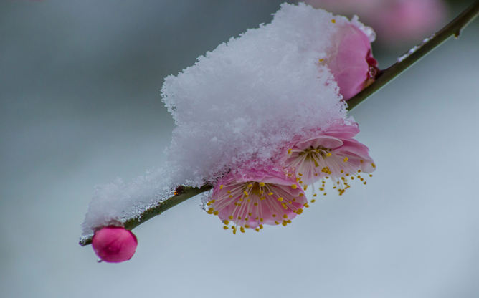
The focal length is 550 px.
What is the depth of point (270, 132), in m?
0.120
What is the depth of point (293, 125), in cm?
12.0
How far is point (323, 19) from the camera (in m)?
0.129
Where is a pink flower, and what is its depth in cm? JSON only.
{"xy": [257, 199], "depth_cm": 13.5}
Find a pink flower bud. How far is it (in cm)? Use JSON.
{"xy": [352, 61], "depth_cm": 12.2}
